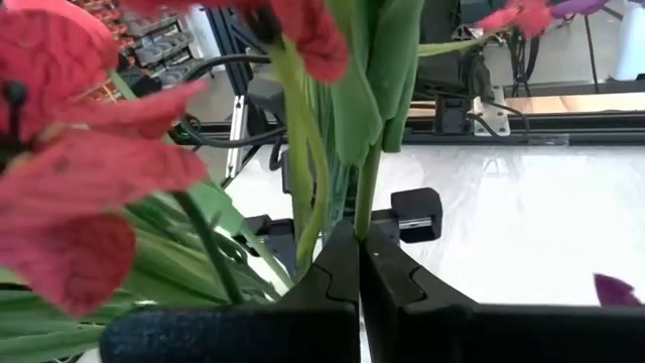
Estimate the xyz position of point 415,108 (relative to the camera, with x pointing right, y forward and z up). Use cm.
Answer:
(17.0, 61.7, 14.2)

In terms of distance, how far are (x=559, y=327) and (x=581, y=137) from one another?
1.831ft

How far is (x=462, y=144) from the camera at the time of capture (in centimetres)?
52.7

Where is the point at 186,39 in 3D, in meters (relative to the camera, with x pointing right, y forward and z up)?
(-1.535, 3.553, 1.581)

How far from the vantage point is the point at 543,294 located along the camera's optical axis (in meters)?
0.306

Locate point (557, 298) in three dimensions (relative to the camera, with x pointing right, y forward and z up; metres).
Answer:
(0.216, 0.301, -0.108)

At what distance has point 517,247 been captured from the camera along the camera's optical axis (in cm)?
35.4

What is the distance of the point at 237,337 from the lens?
0.114 ft

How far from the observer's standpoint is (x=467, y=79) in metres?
0.465

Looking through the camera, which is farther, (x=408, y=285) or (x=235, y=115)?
(x=235, y=115)

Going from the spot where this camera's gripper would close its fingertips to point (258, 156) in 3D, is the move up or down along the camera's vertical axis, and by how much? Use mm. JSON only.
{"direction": "up", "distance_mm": 69}

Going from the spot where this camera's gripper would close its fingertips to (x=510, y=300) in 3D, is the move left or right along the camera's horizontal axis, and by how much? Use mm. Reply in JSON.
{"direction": "right", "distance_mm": 165}

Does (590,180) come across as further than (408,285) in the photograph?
Yes

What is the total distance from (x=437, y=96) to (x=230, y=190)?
0.371m

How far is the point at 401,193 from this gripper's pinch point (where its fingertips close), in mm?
172

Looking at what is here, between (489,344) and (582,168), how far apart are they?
0.514 meters

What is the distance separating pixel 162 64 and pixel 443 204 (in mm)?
3892

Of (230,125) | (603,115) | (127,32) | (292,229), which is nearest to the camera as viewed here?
(292,229)

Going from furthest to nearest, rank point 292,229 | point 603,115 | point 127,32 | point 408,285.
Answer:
point 127,32, point 603,115, point 292,229, point 408,285

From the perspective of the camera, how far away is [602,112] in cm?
50.1

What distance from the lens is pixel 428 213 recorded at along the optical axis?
0.870 ft

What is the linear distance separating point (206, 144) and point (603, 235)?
2.194ft

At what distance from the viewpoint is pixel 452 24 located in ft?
1.321

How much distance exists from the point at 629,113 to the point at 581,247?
294 mm

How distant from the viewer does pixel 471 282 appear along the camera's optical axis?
0.330 metres

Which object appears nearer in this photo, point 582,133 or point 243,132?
point 582,133

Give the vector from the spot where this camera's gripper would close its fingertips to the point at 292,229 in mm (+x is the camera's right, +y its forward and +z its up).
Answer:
(-40, 175, -22)
